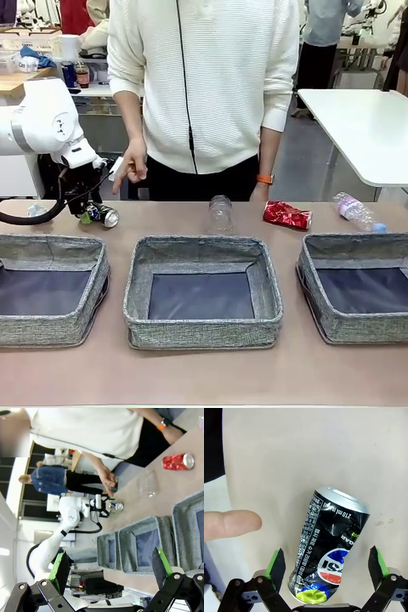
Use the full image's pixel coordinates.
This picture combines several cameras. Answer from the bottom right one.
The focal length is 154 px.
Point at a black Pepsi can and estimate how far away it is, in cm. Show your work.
Pixel: (330, 544)
Edge pixels: (300, 537), (344, 556)
Apparent size = sqrt((344 - 300)^2 + (556 - 537)^2) = 48 px
True size ≈ 4.1 cm
Depth = focal length * true size / apparent size = 154 * 4.1 / 48 = 13.2 cm
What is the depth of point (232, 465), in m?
0.15
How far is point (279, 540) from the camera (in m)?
0.17
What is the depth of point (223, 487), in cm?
114.1
